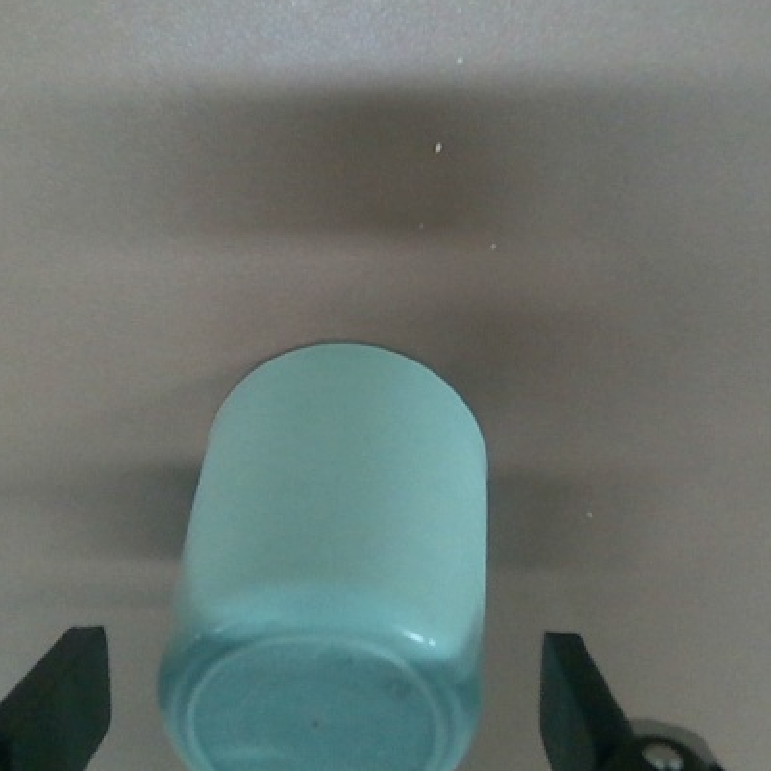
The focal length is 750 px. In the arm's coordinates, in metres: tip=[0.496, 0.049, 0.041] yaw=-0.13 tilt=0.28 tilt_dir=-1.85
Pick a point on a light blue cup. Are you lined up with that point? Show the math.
Light blue cup: at (320, 675)
Where the gripper would land: (332, 650)
Offset right in the image ≈ 0.002 m
Offset up in the image ≈ 0.028 m (measured parallel to the ground, though from here the point appears below the landing spot)
Image right, in the arm's axes = (cos(yaw), sin(yaw)) = (cos(-0.13), sin(-0.13)) = (0.992, -0.130)
Image up, in the arm's axes = (-sin(yaw), cos(yaw)) = (0.130, 0.992)
Move = offset right × image right + offset up × image up = 0.002 × (0.992, -0.130) + 0.028 × (0.130, 0.992) = (0.006, 0.028) m
Target = tip + move = (0.496, 0.049) + (0.006, 0.028) = (0.502, 0.077) m
Length of the move = √(0.006² + 0.028²) = 0.029 m
Lined up (within 0.02 m)? 0.029 ≥ 0.02, so no
